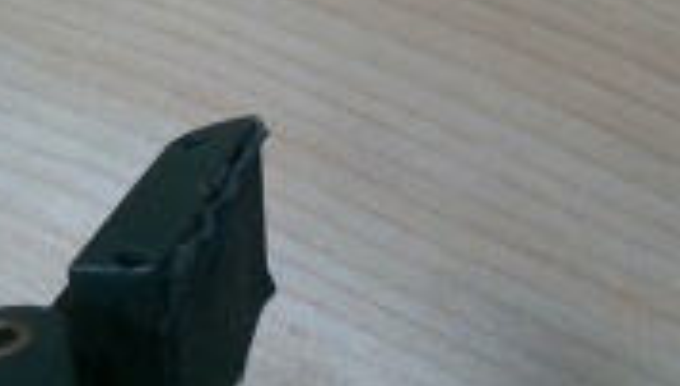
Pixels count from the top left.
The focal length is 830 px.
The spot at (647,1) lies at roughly 7 inches from the camera.
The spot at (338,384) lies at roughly 5 inches from the camera.
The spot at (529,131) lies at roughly 6 inches from the camera.
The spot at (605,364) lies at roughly 5 inches from the camera.
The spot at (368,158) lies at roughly 6 inches from the camera.
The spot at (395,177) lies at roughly 6 inches from the camera.
